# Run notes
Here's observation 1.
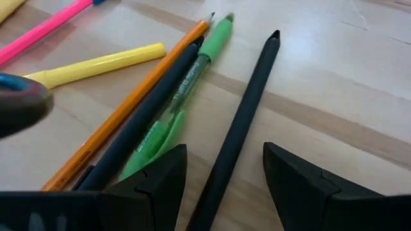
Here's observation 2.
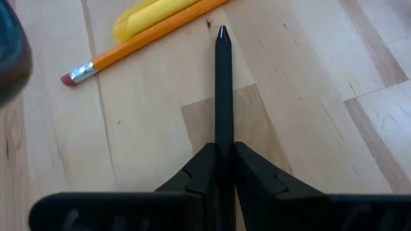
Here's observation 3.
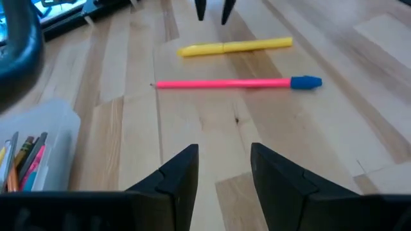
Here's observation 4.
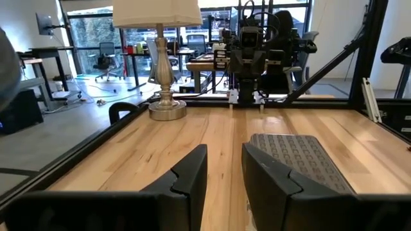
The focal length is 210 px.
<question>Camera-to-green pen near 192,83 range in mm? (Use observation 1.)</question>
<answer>I'd say 125 millimetres.</answer>
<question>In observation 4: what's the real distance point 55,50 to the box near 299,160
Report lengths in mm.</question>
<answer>Looks like 4061 millimetres.</answer>
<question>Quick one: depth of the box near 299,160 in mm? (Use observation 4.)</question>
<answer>About 320 millimetres from the camera.</answer>
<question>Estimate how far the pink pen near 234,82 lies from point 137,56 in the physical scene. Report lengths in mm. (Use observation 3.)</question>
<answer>Just about 175 millimetres.</answer>
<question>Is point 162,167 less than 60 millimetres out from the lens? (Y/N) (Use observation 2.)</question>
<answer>N.</answer>
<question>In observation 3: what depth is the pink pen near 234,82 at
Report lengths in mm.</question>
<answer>The depth is 212 millimetres.</answer>
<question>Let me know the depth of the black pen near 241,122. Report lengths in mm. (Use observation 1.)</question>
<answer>Somewhere near 112 millimetres.</answer>
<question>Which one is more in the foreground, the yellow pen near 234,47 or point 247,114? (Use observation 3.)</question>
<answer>Point 247,114 is closest.</answer>
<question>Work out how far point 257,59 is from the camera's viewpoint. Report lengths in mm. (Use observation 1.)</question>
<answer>About 137 millimetres from the camera.</answer>
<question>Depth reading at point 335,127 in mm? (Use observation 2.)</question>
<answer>Close to 101 millimetres.</answer>
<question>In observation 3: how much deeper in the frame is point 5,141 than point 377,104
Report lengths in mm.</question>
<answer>By about 99 millimetres.</answer>
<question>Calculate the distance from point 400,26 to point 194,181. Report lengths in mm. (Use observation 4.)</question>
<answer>The distance is about 4417 millimetres.</answer>
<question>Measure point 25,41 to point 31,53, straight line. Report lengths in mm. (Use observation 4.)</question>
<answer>It's about 428 millimetres.</answer>
